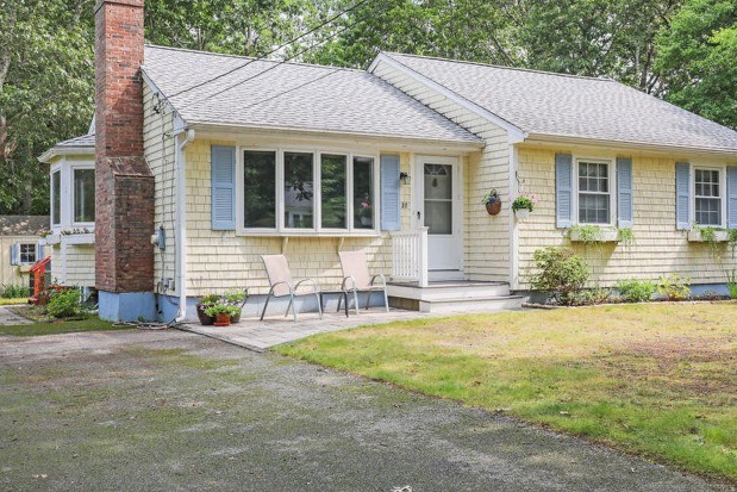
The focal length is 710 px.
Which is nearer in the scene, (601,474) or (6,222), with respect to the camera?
(601,474)

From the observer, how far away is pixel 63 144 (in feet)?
46.1

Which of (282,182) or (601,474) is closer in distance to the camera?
(601,474)

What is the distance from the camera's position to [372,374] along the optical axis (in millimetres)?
6539

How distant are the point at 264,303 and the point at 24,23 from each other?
37.1ft

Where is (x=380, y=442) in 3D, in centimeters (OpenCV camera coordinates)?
(7, 122, 443)

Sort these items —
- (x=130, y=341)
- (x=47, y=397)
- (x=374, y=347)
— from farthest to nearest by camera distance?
(x=130, y=341) → (x=374, y=347) → (x=47, y=397)

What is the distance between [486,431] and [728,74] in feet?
56.0

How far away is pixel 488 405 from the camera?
531 centimetres

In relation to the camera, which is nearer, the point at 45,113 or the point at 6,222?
the point at 45,113

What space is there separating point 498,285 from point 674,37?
476 inches

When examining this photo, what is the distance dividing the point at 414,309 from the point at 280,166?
3141 mm

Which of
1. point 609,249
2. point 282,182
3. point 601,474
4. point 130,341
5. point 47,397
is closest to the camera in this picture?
point 601,474

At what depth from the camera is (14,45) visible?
17.5m

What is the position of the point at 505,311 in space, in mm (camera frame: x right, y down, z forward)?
(2158, 1031, 11286)

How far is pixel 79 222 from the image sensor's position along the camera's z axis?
46.7ft

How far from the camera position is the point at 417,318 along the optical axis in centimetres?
1030

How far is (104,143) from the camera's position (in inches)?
472

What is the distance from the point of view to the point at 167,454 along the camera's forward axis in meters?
4.20

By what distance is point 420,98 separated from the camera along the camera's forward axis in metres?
14.4

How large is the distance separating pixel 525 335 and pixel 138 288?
20.8 feet

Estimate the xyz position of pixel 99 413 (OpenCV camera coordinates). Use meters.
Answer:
(-1.99, 1.24, 5.23)

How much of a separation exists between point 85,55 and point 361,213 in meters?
10.8
